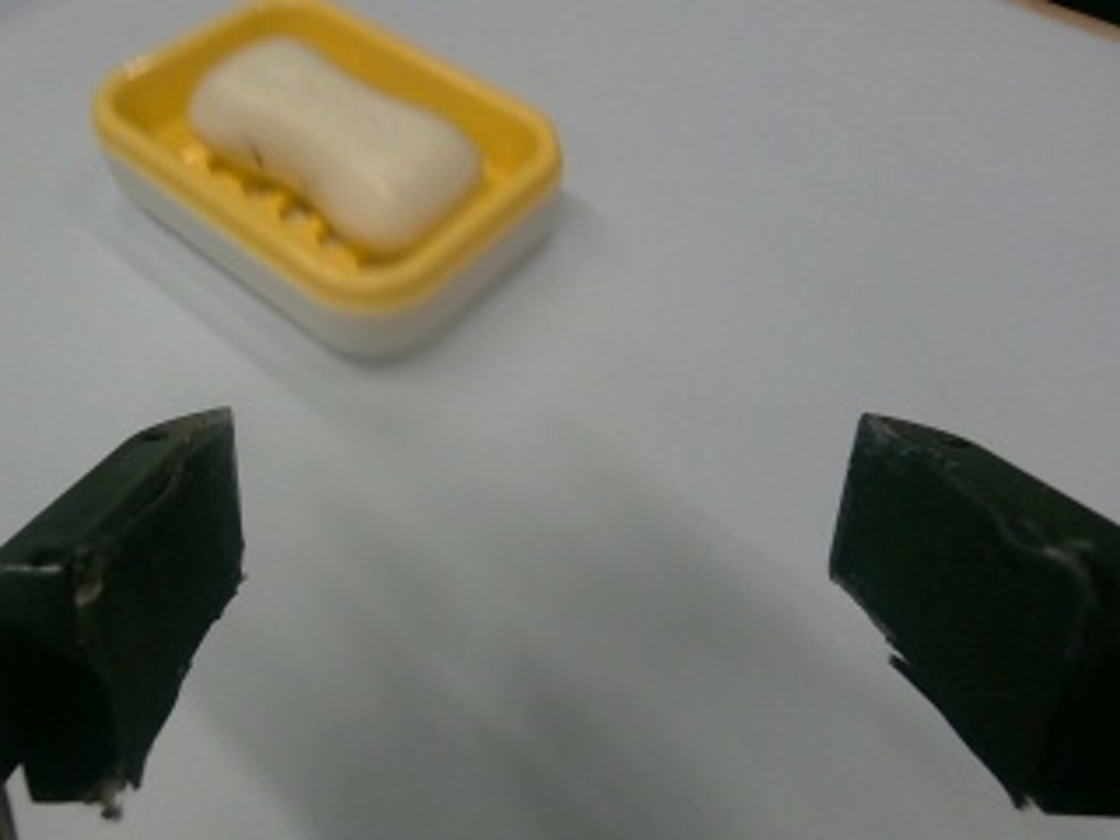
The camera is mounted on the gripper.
Question: Would the soap bar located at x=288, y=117 get closer to the centre if the camera's view shifted right?
Answer: No.

Question: Which image half, right or left, should the arm drop a lid in so it is on the other side from the soap bar?
Answer: Right.

